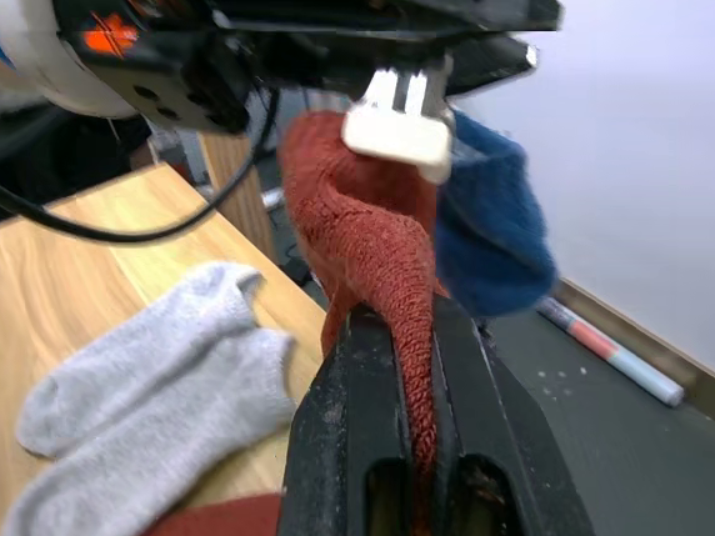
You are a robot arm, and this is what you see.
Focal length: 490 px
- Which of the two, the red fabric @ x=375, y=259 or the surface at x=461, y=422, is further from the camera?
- I'd go with the red fabric @ x=375, y=259.
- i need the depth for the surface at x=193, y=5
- 10.7 cm, roughly.
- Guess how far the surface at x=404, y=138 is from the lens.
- It's about 10.1 cm away.
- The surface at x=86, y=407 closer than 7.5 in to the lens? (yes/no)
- no
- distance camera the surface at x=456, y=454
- 5.9 cm from the camera.
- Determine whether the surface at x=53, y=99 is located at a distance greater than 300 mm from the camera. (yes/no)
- no
